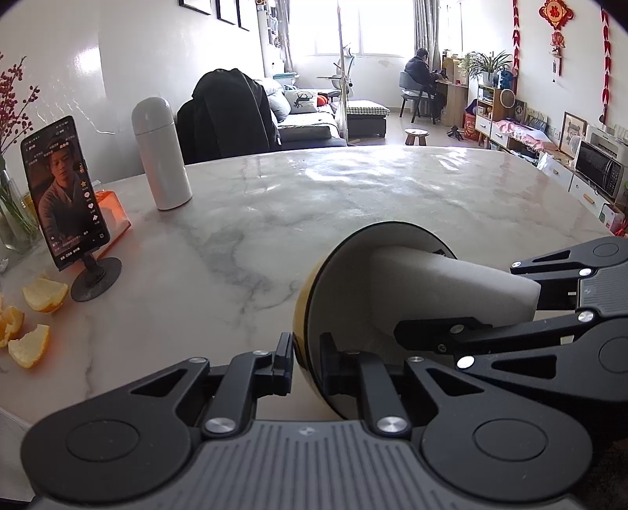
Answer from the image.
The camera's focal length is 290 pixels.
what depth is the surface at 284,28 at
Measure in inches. Approximately 132.2 in.
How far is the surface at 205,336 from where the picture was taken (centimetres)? Approximately 23.3 cm.
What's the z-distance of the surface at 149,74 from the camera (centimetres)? Approximately 90.2 cm.
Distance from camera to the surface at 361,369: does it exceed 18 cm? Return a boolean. False
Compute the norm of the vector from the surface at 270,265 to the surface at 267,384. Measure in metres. Approximately 0.207 m.
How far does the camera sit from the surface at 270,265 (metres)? Approximately 0.300 m.
